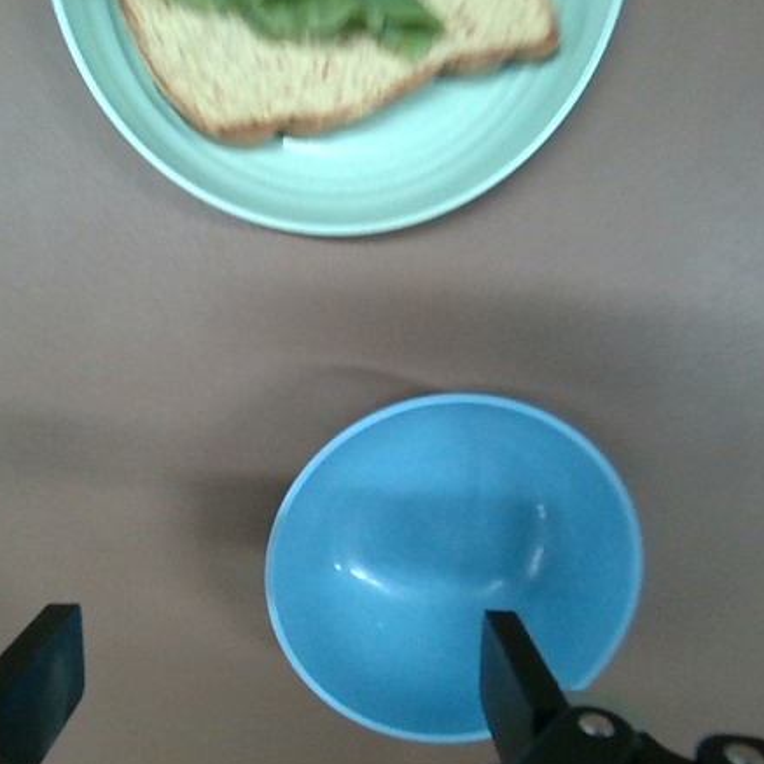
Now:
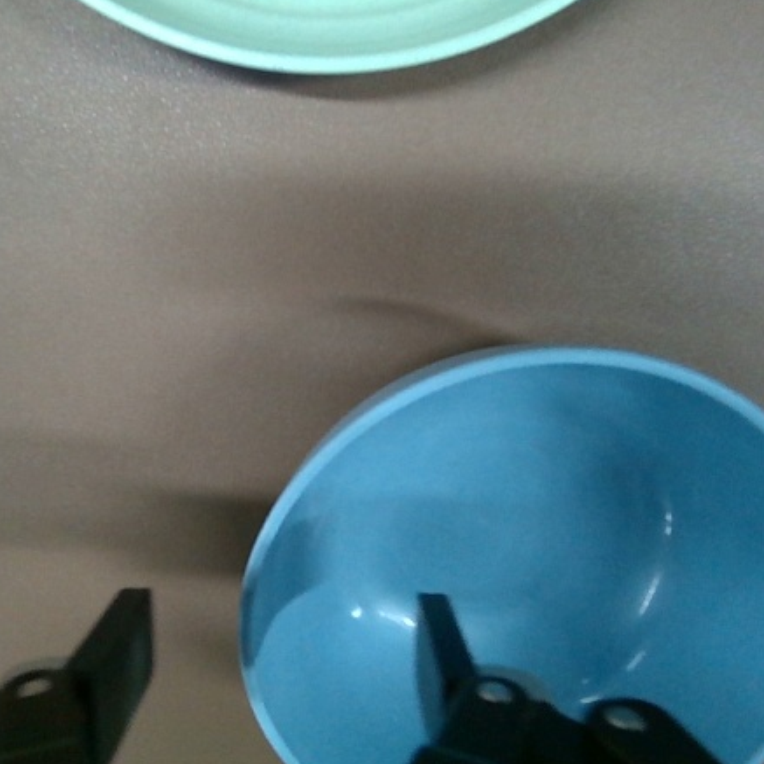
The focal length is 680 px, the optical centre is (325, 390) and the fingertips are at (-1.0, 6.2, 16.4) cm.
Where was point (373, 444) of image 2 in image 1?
[351, 452]
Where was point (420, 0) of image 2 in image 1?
[386, 189]
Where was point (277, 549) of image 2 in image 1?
[288, 524]
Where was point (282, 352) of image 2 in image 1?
[294, 398]
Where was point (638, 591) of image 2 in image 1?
[528, 561]
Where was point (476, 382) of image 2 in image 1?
[414, 413]
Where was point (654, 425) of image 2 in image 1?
[530, 449]
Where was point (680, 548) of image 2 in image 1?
[554, 539]
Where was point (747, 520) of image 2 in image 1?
[587, 516]
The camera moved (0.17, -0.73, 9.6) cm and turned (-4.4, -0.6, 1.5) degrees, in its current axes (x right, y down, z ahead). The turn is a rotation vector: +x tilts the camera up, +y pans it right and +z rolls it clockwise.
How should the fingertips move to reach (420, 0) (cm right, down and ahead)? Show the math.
In image 1: (386, 189)
Lens distortion: small
Without the rotation = (386, 189) rotated by (4.4, 0.6, -1.5) degrees = (389, 129)
Parallax in y = 129 - 0 = 129 px
Pixels from centre = 129 - 390 = -261 px
Depth = (focal length × move down - pixels from centre × move ahead) / parallax = (680 × (-0.73) - (-261) × 9.6) / 129 = (-496.4 - (-2505.6)) / 129 = 2009.2 / 129 = 15.6 cm
Right of the camera = (x - centre x) × depth / focal length = (420 - 325) × 15.6 / 680 = 2.2 cm
Down from the camera = (y - centre y) × depth / focal length = (0 - 390) × 15.6 / 680 = -8.9 cm
Offset = (right, down, depth) - fingertips = (2.2, -8.9, 15.6) - (-1.0, 6.2, 16.4) = (3.2, -15.1, -0.8) cm
Would the fingertips close on that exact spot? no
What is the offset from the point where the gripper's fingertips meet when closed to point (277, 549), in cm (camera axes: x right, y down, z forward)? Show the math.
In image 1: (288, 524)
Lens distortion: small
Without the rotation = (288, 524) rotated by (4.4, 0.6, -1.5) degrees = (298, 471)
Parallax in y = 471 - 549 = -78 px
Pixels from centre = 471 - 390 = 81 px
Depth = (focal length × move down - pixels from centre × move ahead) / parallax = (680 × (-0.73) - 81 × 9.6) / (-78) = (-496.4 - 777.6) / (-78) = -1274 / (-78) = 16.3 cm
Right of the camera = (x - centre x) × depth / focal length = (277 - 325) × 16.3 / 680 = -1.2 cm
Down from the camera = (y - centre y) × depth / focal length = (549 - 390) × 16.3 / 680 = 3.8 cm
Offset = (right, down, depth) - fingertips = (-1.2, 3.8, 16.3) - (-1.0, 6.2, 16.4) = (-0.2, -2.4, -0.1) cm
Would the fingertips close on that exact spot? no
